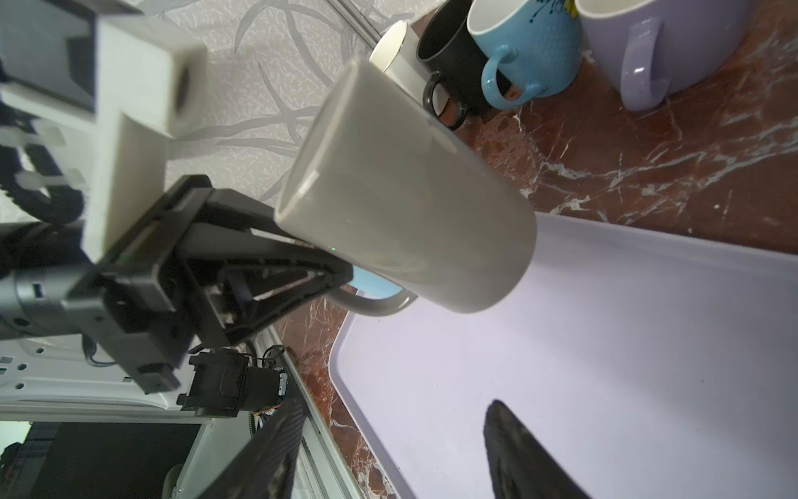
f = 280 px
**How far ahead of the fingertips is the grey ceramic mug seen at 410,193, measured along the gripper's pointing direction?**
roughly 45 mm

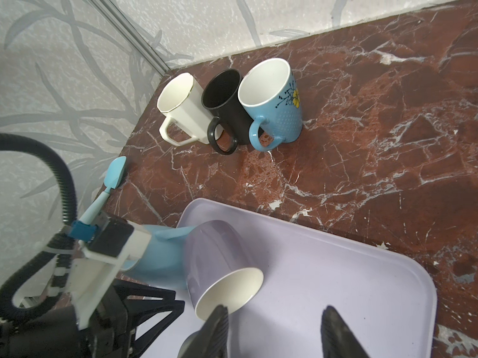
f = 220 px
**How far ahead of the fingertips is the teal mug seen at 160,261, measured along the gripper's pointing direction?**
roughly 151 mm

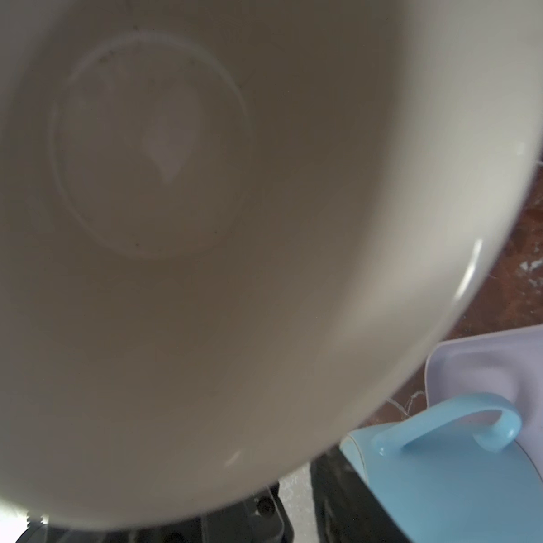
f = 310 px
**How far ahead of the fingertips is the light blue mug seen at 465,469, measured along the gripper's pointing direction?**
roughly 58 mm

